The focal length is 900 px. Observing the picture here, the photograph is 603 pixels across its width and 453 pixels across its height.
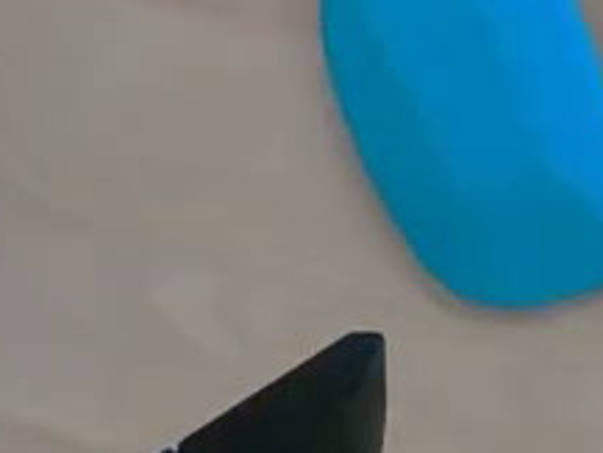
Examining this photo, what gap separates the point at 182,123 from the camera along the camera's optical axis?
0.518ft

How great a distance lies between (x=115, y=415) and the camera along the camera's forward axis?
18.9 centimetres

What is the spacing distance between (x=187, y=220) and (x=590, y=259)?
0.232 feet

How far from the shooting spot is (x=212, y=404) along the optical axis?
17.8 cm

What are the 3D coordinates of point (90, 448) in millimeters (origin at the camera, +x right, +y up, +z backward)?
(-41, -45, -195)

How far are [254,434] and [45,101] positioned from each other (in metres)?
0.103

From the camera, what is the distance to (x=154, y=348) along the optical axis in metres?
0.179

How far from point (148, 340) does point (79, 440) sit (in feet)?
0.105

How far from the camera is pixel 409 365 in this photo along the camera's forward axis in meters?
0.158

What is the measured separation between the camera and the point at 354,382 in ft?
0.295

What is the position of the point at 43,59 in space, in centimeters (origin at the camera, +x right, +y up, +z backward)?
(-4.2, 2.8, -16.4)

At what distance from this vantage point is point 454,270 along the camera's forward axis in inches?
5.66

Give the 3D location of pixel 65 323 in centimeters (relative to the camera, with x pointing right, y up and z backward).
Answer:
(-4.3, -1.8, -18.5)

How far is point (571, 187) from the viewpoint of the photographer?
0.427ft

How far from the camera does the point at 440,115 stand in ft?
0.439

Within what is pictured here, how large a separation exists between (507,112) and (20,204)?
9.4 centimetres

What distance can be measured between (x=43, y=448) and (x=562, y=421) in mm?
109

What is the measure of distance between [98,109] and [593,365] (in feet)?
0.308

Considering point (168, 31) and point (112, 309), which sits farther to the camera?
point (112, 309)
